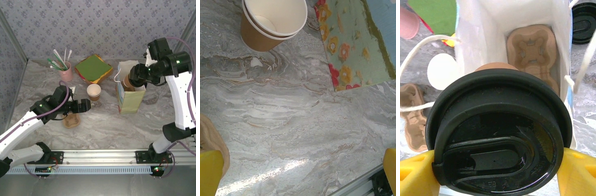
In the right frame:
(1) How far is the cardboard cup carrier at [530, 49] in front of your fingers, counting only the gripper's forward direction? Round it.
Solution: about 13 inches
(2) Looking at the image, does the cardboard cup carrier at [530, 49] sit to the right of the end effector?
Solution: yes
